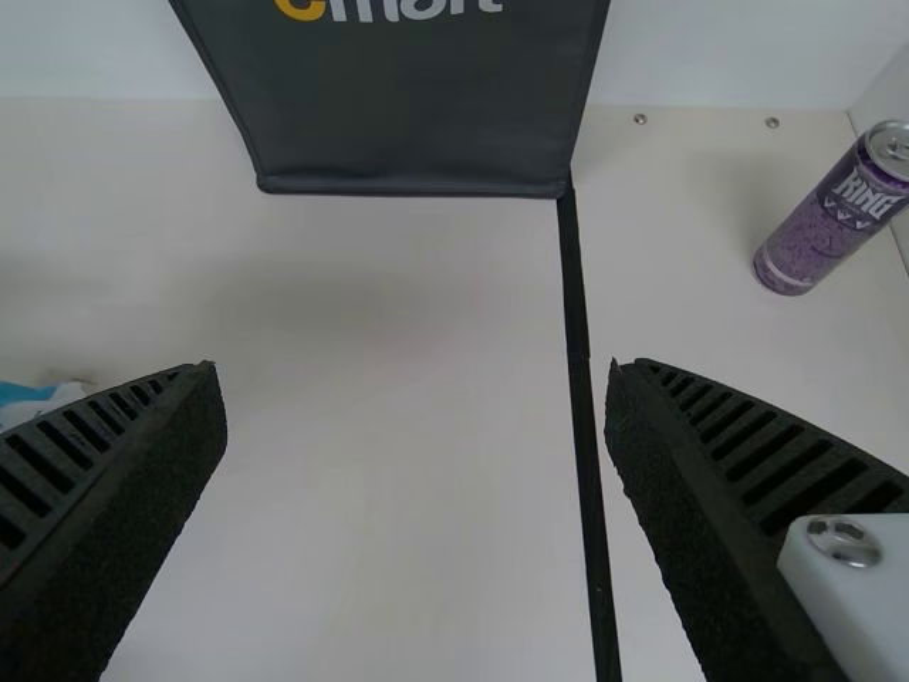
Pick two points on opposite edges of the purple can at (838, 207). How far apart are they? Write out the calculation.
Physical size ≈ 5.3 cm
Endpoints: (818, 187), (870, 238)
Size in pixels = √((870 - 818)² + (238 - 187)²) = 73 px
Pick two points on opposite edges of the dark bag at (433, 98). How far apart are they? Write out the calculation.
Physical size ≈ 28.8 cm
Endpoints: (225, 98), (584, 98)
Size in pixels = 584 - 225 = 359 px
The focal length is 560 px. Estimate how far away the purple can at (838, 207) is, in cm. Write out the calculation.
Distance = focal length × physical size / size in pixels = 560 × 5.3 / 73 = 40.7 cm
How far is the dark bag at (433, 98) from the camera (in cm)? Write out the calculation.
Distance = focal length × physical size / size in pixels = 560 × 28.8 / 359 = 44.9 cm
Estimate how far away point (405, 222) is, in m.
0.528
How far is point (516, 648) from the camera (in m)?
0.382
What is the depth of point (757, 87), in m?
0.576
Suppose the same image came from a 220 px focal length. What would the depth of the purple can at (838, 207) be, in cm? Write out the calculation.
Distance = focal length × physical size / size in pixels = 220 × 5.3 / 73 = 16.0 cm
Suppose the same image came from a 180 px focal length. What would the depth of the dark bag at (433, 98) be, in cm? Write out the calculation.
Distance = focal length × physical size / size in pixels = 180 × 28.8 / 359 = 14.4 cm
